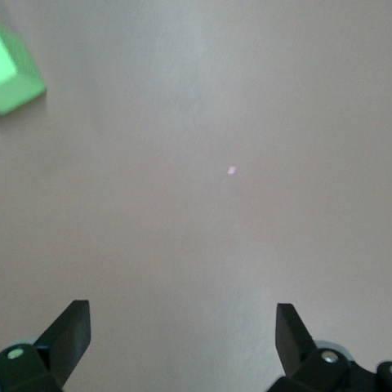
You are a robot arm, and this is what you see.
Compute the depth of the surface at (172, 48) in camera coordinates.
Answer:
0.375 meters.
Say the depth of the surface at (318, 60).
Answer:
0.377 meters.
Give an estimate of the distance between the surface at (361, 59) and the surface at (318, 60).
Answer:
0.053 meters.
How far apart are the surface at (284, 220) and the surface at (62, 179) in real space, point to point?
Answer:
0.275 meters.
